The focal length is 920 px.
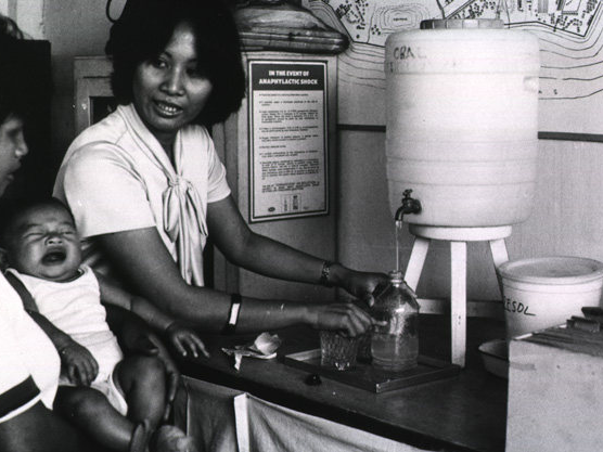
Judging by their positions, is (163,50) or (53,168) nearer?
(163,50)

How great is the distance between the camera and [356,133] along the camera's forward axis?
335 centimetres

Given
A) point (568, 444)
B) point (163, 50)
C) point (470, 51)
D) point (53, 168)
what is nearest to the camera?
point (568, 444)

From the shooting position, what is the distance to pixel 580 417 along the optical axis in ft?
5.25

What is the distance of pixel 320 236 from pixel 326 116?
441mm

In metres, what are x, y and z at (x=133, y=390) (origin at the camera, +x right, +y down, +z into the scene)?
(-0.41, 0.40, 2.25)

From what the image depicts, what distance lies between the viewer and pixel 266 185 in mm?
3157

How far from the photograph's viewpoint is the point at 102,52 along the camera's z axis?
421cm

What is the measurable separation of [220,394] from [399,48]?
38.2 inches

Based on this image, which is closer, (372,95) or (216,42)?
(216,42)

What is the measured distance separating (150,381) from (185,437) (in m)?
0.26

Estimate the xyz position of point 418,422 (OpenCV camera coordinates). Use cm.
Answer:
(24, 41, 191)

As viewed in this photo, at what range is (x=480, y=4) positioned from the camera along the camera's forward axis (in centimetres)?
292

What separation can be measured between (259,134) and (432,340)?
963mm

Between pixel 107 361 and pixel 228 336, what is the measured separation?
17.3 inches

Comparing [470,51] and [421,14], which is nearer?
[470,51]

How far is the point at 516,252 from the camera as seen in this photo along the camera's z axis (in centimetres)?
296

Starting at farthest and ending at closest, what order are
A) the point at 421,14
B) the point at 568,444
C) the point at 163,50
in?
the point at 421,14
the point at 163,50
the point at 568,444

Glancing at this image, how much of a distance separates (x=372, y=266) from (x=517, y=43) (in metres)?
1.35

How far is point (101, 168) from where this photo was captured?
248 centimetres

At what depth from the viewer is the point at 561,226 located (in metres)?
2.84

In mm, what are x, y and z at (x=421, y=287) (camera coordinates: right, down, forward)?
(418, 216, 3216)

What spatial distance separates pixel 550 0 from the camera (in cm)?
276
